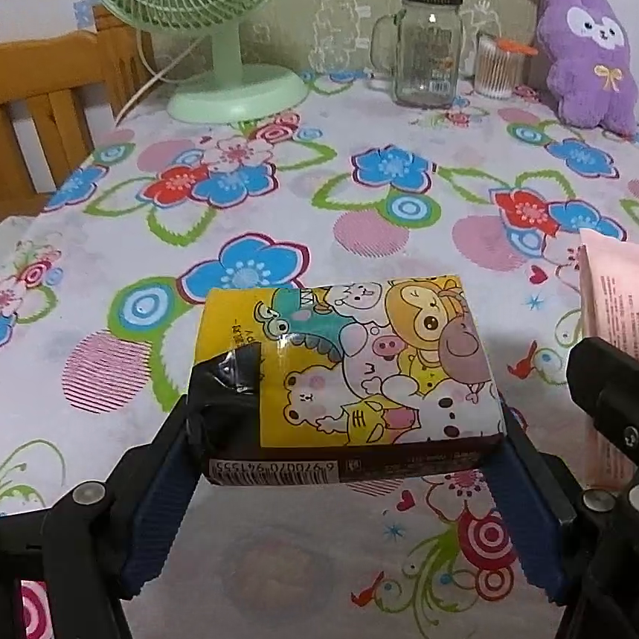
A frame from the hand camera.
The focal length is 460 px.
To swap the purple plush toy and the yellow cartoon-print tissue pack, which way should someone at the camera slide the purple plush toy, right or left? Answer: Left
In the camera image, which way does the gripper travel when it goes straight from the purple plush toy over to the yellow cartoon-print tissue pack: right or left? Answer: Left
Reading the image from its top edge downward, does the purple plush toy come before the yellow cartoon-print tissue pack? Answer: Yes
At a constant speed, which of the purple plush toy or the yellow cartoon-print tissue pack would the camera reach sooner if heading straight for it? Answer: The yellow cartoon-print tissue pack
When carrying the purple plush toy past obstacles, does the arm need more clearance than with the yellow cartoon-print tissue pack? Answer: Yes
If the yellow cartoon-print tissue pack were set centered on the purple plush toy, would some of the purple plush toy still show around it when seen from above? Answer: Yes
